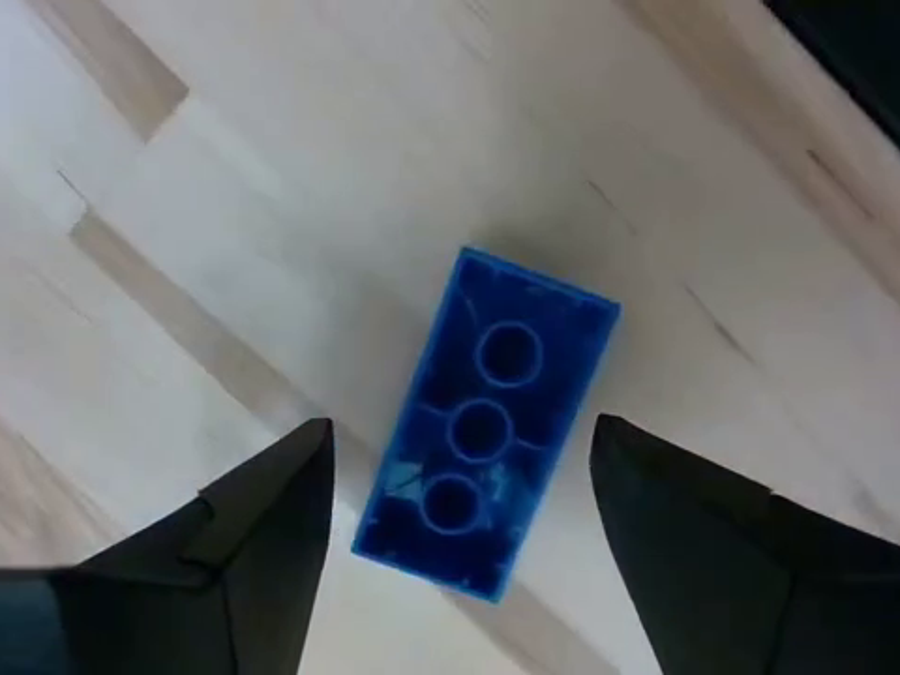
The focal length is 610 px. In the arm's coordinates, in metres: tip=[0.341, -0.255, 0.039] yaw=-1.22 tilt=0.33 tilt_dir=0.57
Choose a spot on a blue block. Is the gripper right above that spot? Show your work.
Blue block: pixel (522, 329)
Going straight down, the gripper lands at: (460, 439)
Gap right in the picture ≈ 0.012 m
Gap up in the picture ≈ 0.022 m
Picture right, in the arm's axes = (cos(yaw), sin(yaw)) = (cos(-1.22), sin(-1.22)) = (0.344, -0.939)
Picture up, in the arm's axes = (-sin(yaw), cos(yaw)) = (0.939, 0.344)
Move = gap right * picture right + gap up * picture up = 0.012 * (0.344, -0.939) + 0.022 * (0.939, 0.344) = (0.025, -0.004) m
Target = tip + move = (0.341, -0.255) + (0.025, -0.004) = (0.366, -0.259) m
Distance to move = sqrt(0.025^2 + (-0.004)^2) = 0.025 m
Lined up (within 0.02 m)? 0.025 >= 0.02, so no
